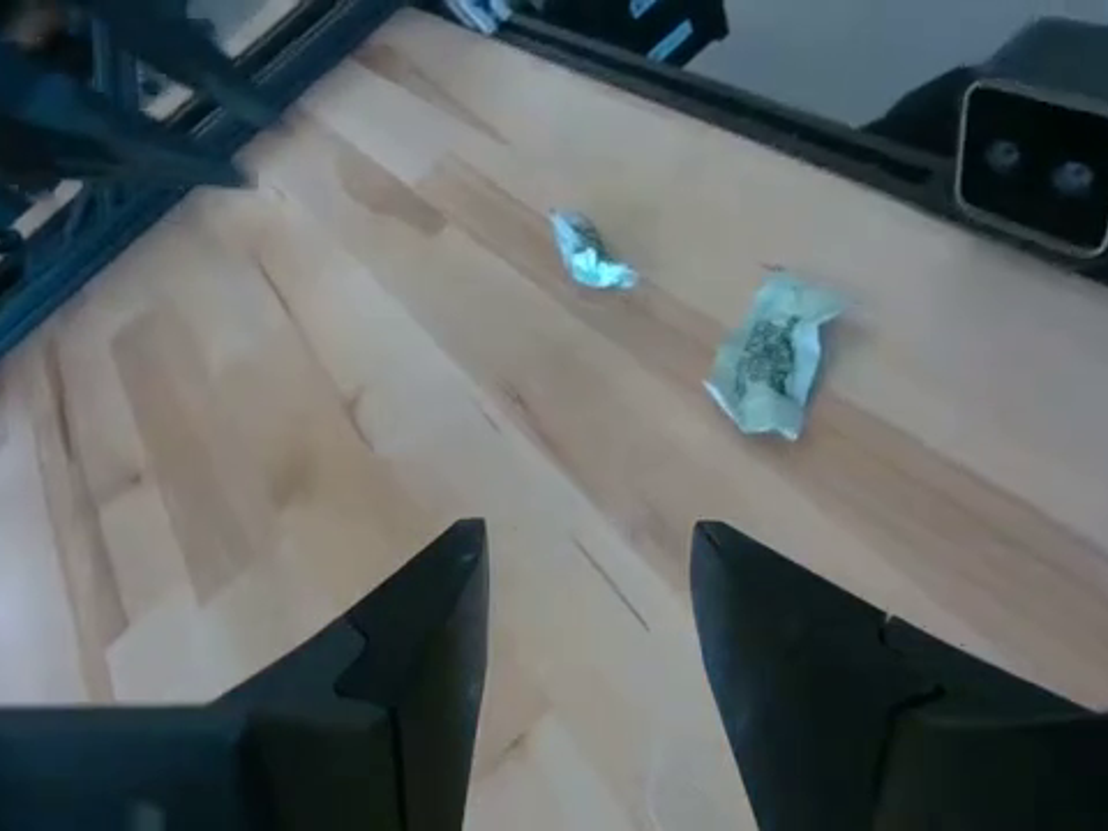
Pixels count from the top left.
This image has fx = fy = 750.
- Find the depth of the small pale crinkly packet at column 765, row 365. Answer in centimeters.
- Somewhere near 22cm.
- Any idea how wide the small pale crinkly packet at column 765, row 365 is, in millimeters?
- roughly 29mm
